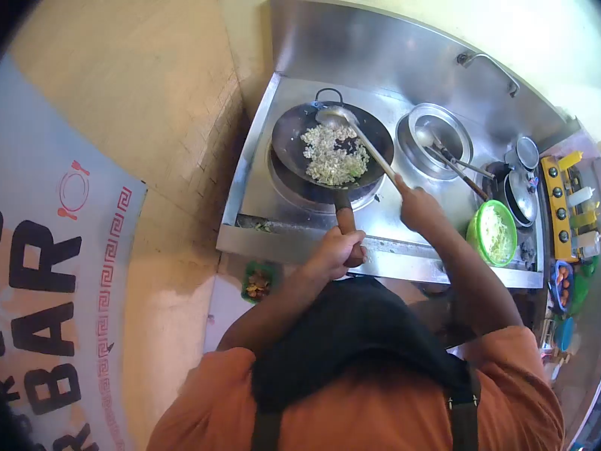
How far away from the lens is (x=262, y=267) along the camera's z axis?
3.925ft

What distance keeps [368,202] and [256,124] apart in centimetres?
46.7

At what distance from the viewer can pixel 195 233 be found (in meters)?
0.961

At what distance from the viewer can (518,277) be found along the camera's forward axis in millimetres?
592

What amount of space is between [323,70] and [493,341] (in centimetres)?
105.1

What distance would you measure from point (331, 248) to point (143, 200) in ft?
1.845

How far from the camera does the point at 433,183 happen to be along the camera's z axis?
758 mm

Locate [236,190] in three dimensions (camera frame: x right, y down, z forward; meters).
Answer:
(-0.197, -0.108, 0.691)

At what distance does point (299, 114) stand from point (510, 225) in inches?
33.43

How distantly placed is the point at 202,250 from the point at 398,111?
3.527ft

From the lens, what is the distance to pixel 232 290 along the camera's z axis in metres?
1.317

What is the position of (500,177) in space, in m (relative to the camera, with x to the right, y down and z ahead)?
(0.814, -0.200, 0.673)

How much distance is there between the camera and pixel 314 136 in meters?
0.715

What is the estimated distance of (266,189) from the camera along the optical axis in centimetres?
72.1

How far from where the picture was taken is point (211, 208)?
108.8 centimetres

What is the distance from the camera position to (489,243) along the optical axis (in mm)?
606

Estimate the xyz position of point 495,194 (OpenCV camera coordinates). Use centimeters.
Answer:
(78.0, -12.8, 68.0)

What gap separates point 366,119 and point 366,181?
0.219 m
